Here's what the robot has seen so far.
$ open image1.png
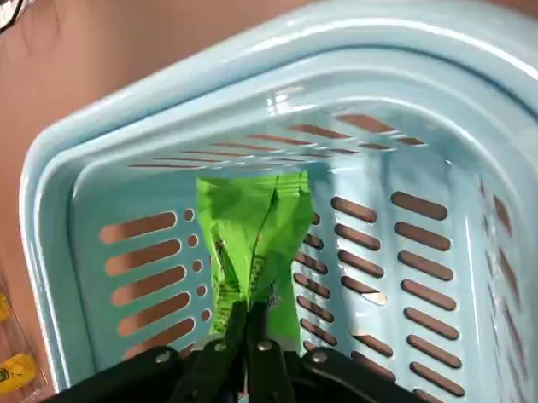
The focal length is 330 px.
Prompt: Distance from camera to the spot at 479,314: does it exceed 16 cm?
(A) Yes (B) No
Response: A

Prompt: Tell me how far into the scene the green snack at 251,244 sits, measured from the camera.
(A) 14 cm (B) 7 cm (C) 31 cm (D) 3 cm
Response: A

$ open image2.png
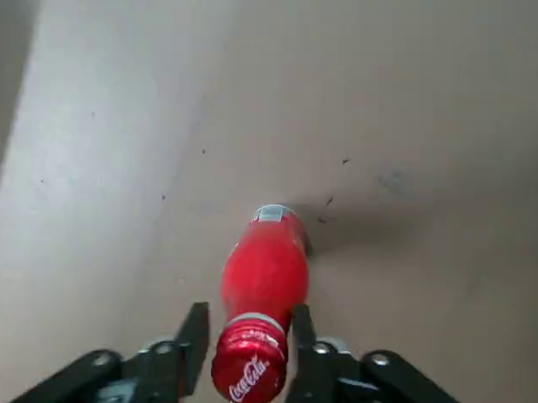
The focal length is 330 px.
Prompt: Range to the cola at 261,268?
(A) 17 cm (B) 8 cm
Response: A

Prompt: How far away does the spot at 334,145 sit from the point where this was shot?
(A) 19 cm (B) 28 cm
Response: B

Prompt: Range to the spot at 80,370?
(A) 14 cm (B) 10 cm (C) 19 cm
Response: B

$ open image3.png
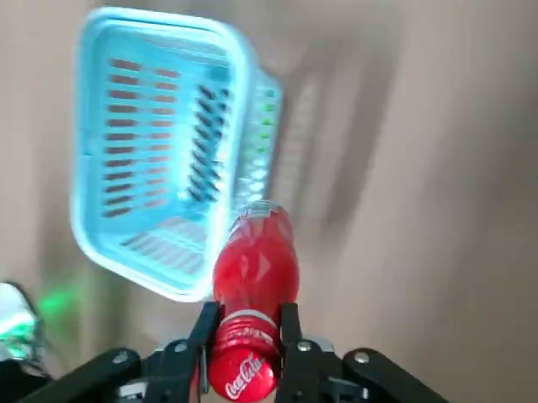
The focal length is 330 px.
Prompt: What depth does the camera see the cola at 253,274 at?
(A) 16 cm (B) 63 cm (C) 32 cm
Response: A

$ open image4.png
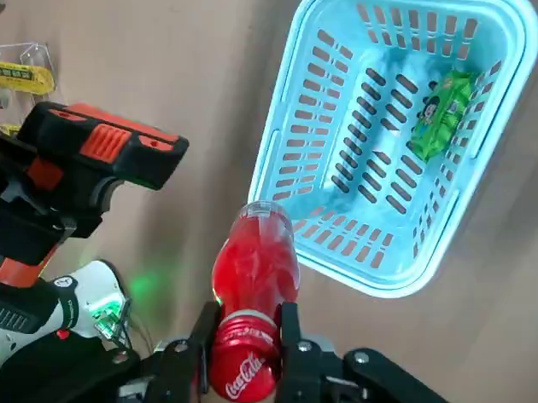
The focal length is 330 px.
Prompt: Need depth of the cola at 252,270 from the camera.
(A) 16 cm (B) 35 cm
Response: A

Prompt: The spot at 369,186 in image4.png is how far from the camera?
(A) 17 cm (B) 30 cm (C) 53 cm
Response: C

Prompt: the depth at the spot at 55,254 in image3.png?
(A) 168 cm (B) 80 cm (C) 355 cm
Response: B

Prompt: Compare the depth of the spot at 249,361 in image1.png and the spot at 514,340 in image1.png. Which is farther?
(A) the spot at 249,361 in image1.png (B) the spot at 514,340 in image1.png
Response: B

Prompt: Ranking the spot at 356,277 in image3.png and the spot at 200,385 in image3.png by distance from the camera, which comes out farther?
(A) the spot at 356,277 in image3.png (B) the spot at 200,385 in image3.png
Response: A

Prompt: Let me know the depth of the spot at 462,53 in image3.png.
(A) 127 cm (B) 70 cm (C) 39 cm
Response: C

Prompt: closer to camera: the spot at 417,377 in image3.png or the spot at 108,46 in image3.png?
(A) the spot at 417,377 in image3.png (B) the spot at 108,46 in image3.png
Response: B

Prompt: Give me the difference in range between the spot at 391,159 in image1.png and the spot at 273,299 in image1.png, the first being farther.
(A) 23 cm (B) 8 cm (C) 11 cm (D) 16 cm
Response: B

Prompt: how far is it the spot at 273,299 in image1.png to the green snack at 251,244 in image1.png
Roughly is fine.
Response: 3 cm

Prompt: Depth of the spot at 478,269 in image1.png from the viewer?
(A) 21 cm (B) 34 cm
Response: A

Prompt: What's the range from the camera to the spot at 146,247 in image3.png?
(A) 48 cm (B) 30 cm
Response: A

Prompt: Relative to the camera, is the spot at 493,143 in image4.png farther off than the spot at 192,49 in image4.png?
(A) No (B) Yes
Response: A

